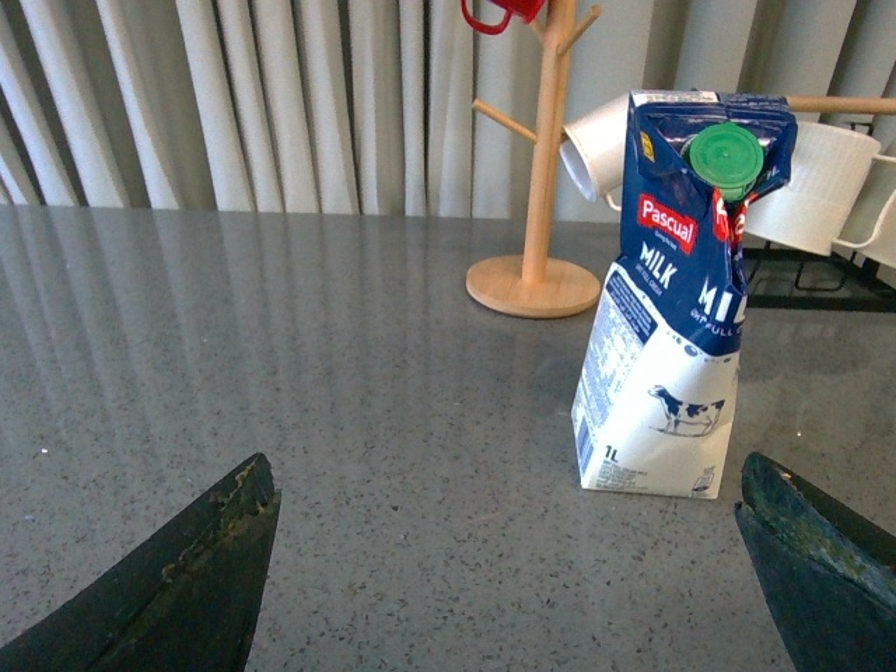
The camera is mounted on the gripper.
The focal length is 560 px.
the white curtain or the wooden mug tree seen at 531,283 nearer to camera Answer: the wooden mug tree
